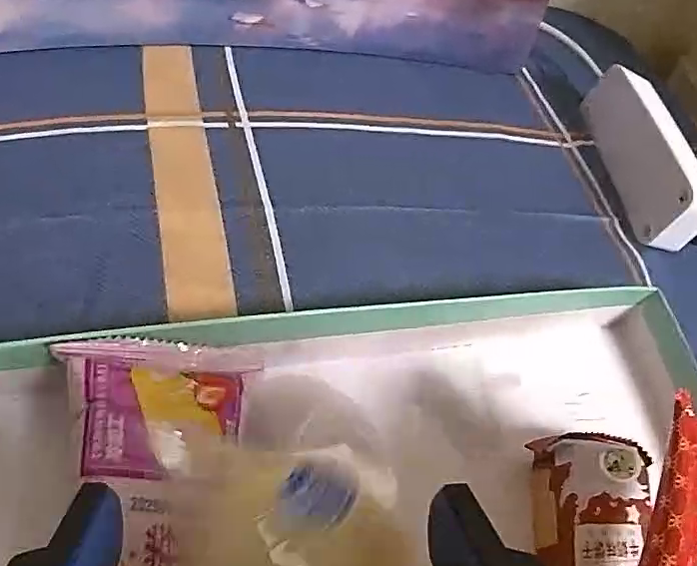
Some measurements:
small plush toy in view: 0
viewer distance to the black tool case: not in view
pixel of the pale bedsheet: not visible
3D distance between the brown packet at column 589, row 512 and the surface at column 465, row 283: 11.4 cm
pink packet pixel: column 155, row 412
white box position in the image: column 654, row 163
